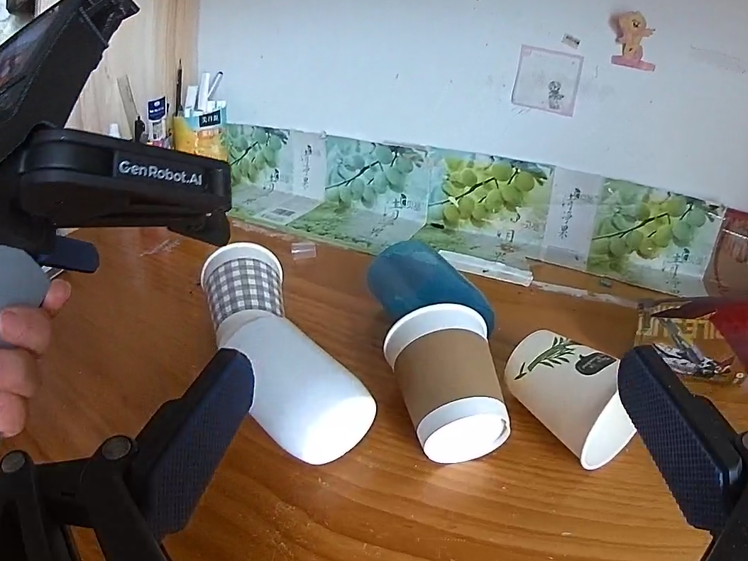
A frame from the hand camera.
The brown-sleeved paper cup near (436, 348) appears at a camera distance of 253 mm.
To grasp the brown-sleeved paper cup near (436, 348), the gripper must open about 56 mm.
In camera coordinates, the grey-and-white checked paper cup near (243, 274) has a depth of 302 mm.
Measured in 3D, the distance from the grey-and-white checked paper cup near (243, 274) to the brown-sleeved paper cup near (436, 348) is 156 mm.
